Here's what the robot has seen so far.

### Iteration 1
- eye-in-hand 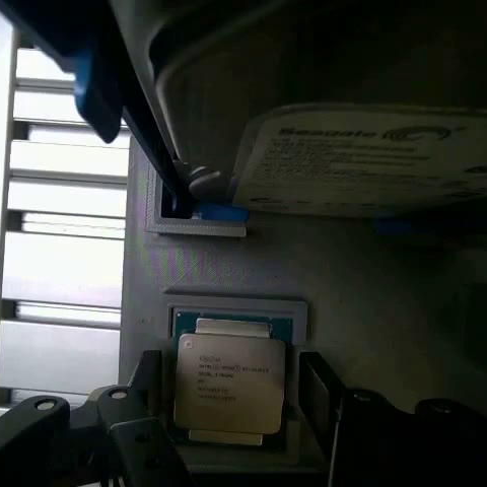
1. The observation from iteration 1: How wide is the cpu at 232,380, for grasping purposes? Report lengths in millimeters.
41

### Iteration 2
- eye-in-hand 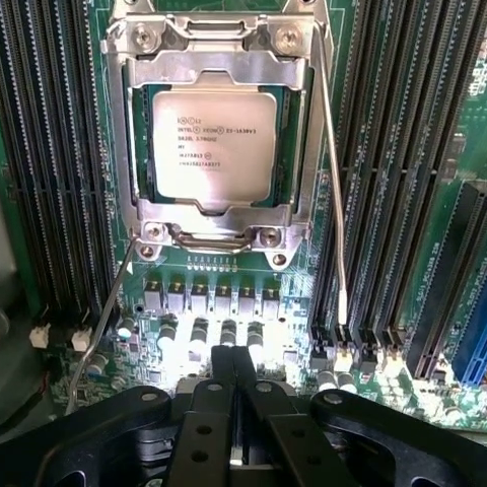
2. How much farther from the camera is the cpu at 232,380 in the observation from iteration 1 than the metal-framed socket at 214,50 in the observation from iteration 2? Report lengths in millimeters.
21
